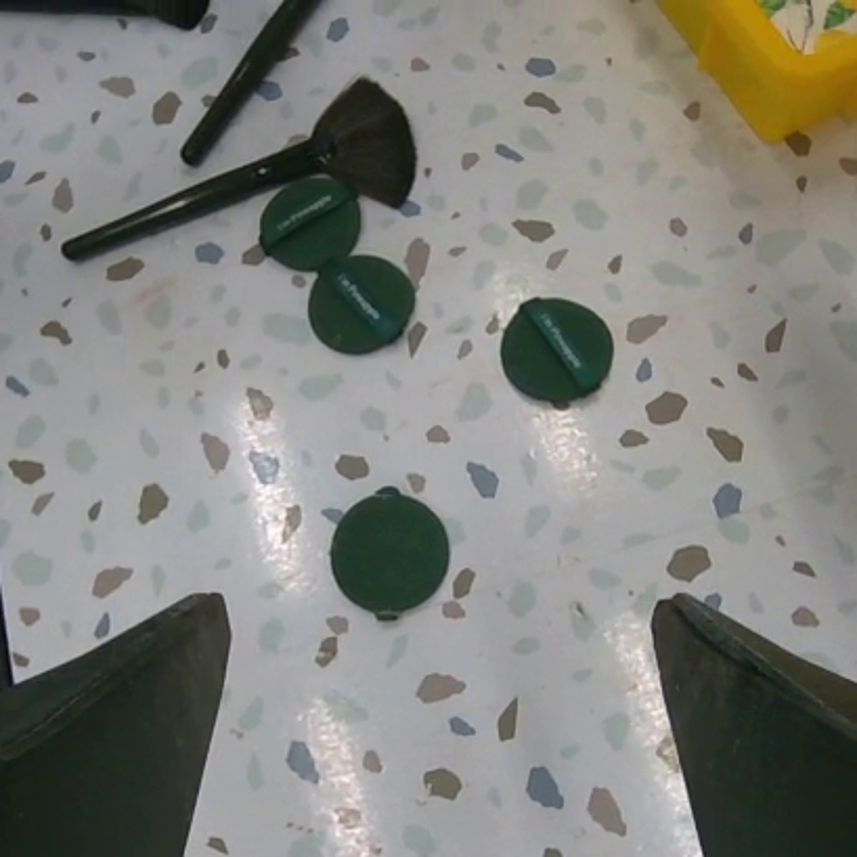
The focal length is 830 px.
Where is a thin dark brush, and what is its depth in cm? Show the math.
Location: (369, 135)
Edge pixels: (348, 183), (397, 102)
Size in pixels = √((397 − 348)² + (183 − 102)²) = 95 px
Physical size ≈ 4.8 cm
Distance from the camera = focal length × physical size ÷ size in pixels = 830 × 4.8 ÷ 95 = 41.9 cm
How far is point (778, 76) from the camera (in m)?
0.34
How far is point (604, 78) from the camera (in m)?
0.42
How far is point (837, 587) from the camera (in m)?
0.34
